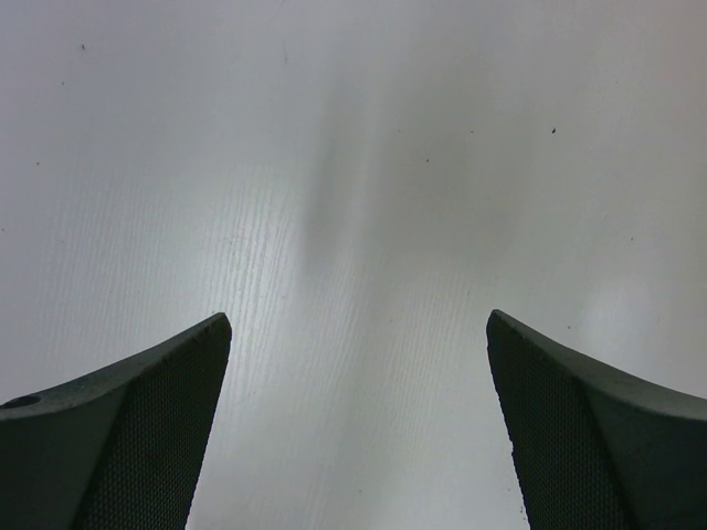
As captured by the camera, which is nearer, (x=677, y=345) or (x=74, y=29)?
(x=74, y=29)

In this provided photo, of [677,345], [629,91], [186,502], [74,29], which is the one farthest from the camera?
[677,345]

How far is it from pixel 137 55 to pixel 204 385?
0.273 m

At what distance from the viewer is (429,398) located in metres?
0.351

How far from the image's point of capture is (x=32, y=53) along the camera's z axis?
0.292 meters

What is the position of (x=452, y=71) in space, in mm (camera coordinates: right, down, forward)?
(68, -143, 316)

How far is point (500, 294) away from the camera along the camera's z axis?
1.125 ft

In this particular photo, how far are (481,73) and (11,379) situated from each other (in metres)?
0.418

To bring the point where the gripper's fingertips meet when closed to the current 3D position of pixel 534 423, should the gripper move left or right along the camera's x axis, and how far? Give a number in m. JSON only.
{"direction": "right", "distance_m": 0.045}

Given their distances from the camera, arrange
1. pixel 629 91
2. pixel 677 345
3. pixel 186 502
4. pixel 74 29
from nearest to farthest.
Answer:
pixel 186 502 → pixel 74 29 → pixel 629 91 → pixel 677 345

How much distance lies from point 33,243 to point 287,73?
8.68 inches

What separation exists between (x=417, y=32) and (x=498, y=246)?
17.0cm

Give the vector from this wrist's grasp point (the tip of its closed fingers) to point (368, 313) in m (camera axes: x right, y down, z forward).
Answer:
(0.008, 0.017, 0.187)

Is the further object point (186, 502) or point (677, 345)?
point (677, 345)

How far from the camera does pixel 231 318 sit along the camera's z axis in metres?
0.329

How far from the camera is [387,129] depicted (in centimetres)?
31.8

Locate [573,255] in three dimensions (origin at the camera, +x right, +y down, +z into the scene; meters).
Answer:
(0.171, -0.009, 0.343)

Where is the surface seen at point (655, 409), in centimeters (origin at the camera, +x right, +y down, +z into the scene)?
(4.6, 2.2, 6.7)

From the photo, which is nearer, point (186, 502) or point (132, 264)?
point (186, 502)

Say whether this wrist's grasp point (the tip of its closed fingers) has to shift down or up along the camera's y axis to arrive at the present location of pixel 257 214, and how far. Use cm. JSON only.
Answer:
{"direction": "up", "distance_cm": 5.7}

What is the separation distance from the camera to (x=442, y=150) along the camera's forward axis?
1.060 feet

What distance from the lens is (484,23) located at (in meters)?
0.313

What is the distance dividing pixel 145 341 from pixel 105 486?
27.5 centimetres

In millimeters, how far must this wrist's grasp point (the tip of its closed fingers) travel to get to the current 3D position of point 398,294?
190

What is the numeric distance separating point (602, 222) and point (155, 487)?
1.156 feet

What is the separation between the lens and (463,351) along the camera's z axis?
0.347 meters

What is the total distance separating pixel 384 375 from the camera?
345mm
